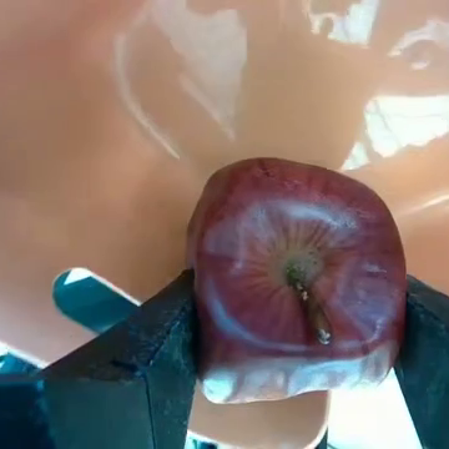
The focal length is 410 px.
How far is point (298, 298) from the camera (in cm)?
9.1
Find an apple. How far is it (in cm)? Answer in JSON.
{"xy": [296, 257], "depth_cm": 9.5}
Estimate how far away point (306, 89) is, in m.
0.131
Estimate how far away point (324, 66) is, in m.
0.126
